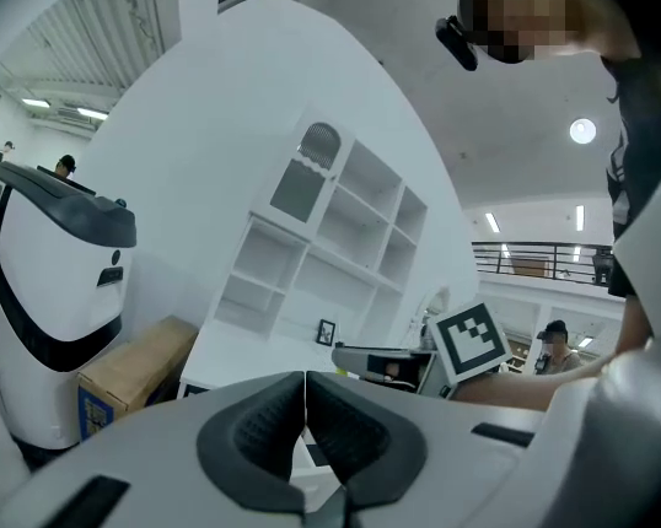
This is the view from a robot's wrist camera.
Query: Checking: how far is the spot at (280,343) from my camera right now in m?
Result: About 0.88 m
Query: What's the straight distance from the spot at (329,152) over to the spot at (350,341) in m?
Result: About 1.25 m
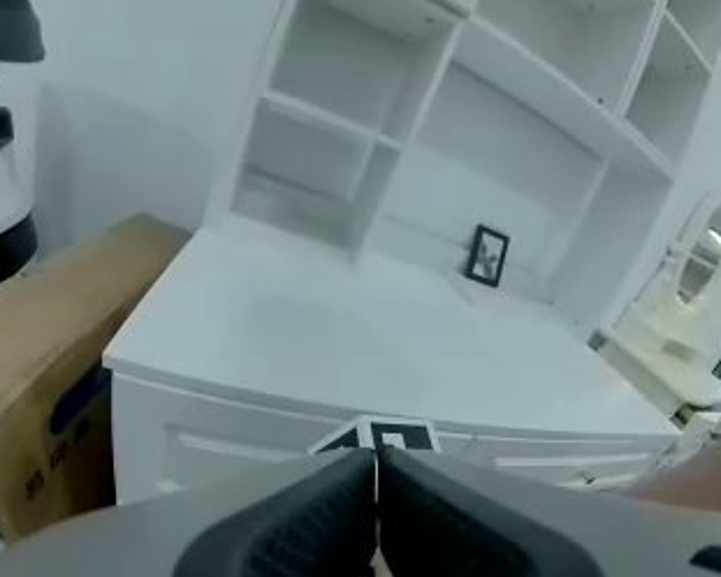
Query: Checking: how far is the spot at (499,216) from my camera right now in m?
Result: About 0.98 m
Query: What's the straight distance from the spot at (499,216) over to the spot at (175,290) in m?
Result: About 0.89 m
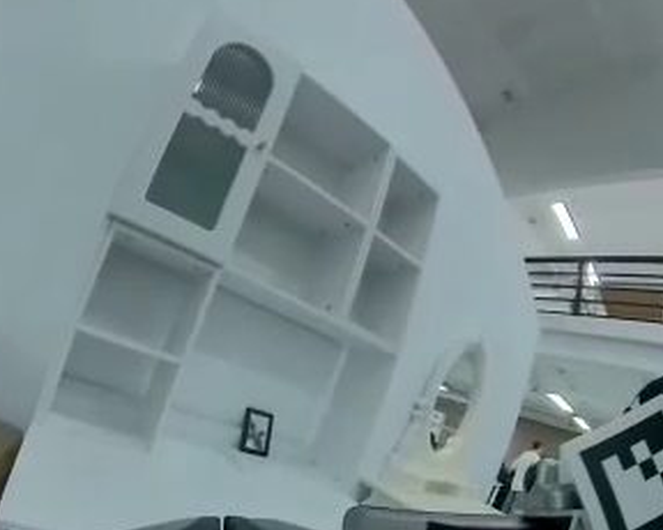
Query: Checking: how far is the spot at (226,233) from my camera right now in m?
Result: About 0.86 m
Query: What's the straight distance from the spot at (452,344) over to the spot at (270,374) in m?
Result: About 1.14 m
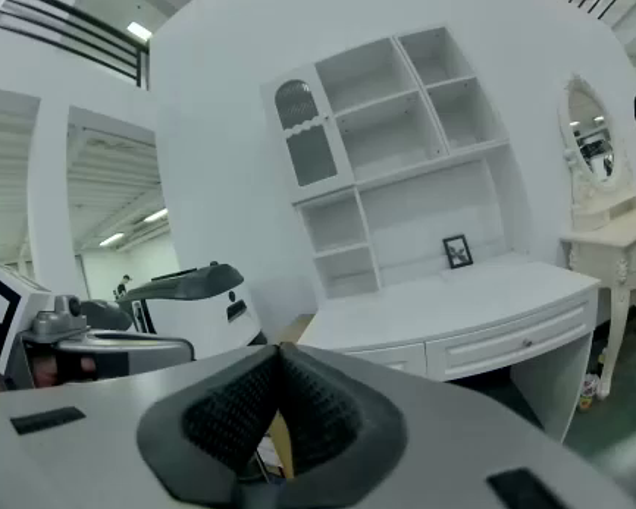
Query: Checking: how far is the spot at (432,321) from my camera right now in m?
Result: About 0.68 m
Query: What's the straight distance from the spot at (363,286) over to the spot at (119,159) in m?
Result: About 3.11 m
